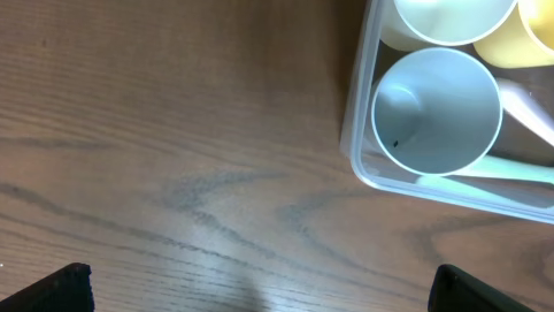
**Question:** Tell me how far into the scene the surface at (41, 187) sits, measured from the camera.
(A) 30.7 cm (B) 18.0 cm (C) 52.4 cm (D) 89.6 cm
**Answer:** A

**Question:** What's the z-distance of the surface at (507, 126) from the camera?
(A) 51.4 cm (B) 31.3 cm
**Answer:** B

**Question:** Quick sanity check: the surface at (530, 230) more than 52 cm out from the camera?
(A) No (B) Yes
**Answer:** A

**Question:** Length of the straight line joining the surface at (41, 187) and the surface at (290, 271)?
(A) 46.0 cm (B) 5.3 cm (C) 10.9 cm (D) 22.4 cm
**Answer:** D

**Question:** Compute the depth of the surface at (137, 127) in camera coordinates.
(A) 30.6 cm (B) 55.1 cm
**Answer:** A

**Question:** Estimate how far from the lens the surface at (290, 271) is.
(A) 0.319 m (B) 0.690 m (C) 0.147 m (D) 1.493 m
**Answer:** A

